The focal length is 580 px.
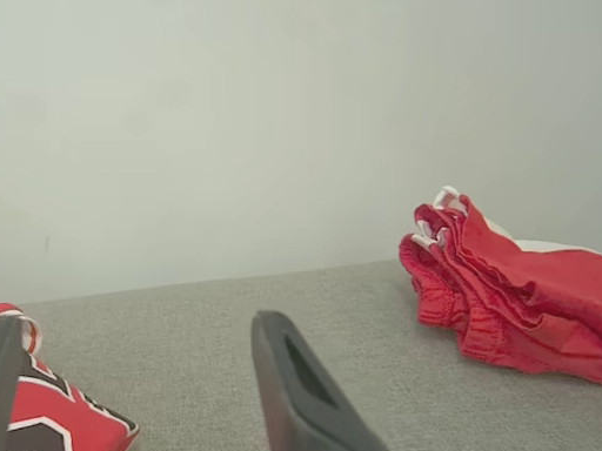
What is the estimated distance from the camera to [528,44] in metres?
0.633

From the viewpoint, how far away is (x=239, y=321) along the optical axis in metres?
0.397

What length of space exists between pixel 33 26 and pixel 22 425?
45.3 cm

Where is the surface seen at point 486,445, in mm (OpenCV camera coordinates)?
(87, 105, 285)

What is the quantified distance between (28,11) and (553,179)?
0.554 m

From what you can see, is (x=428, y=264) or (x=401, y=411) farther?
(x=428, y=264)

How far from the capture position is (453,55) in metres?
0.620

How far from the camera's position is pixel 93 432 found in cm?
18.8

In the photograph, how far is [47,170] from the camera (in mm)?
556

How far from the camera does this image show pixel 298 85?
593mm

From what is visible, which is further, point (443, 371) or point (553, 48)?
point (553, 48)

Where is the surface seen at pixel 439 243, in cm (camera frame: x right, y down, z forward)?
(8.8, 1.3, 41.0)

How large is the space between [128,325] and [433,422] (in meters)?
0.211

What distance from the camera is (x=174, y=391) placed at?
0.313 metres

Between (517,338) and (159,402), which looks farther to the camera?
(517,338)

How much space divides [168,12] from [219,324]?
1.038 ft

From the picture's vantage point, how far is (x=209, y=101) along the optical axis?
22.71 inches

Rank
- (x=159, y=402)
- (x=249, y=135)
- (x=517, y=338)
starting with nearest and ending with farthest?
1. (x=159, y=402)
2. (x=517, y=338)
3. (x=249, y=135)

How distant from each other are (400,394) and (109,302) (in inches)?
9.31

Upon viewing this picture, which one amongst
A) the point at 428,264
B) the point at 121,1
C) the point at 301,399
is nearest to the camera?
the point at 301,399

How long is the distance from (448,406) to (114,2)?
0.449 m

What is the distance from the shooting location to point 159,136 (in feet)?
1.885

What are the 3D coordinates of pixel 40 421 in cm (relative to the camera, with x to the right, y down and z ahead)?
(-9.3, 7.0, 18.4)
